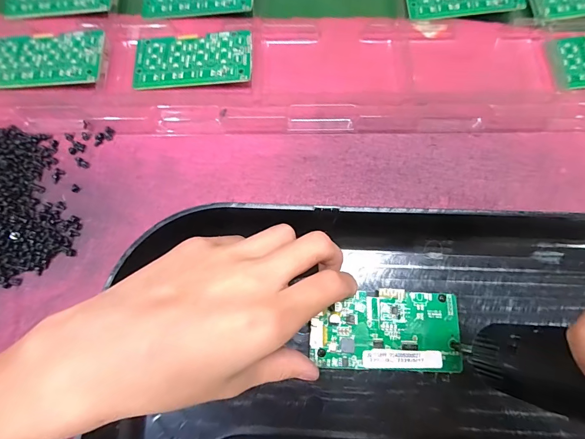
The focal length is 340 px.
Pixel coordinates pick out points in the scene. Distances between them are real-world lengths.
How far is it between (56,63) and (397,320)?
31.7 cm

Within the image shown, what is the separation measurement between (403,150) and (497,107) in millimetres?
82

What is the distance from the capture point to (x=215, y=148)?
0.848 feet

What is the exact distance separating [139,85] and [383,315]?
0.251 meters

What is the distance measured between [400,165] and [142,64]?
0.719 feet

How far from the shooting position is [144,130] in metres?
0.258

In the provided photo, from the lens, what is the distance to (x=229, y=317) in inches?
5.96

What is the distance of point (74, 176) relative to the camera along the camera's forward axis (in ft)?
0.814

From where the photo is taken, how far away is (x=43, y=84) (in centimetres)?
25.8

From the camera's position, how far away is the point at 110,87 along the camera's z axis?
0.860 feet

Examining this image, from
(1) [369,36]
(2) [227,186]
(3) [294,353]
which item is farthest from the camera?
(1) [369,36]

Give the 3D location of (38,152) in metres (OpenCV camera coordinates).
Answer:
(-0.190, -0.050, 0.250)

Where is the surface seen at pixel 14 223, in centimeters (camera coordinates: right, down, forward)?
(-19.4, 0.3, 23.1)

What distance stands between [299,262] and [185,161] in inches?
5.20

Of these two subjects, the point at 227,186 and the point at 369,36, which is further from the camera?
the point at 369,36

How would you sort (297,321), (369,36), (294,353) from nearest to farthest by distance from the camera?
(297,321) < (294,353) < (369,36)

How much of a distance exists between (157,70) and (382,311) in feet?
0.815

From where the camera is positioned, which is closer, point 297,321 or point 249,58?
point 297,321

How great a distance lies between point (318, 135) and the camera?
0.869 ft

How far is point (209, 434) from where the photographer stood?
0.683 feet

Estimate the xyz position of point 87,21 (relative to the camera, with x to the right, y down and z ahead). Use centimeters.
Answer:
(-16.7, -16.1, 27.2)

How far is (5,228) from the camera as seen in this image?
0.750 feet

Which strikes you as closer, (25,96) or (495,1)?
(25,96)
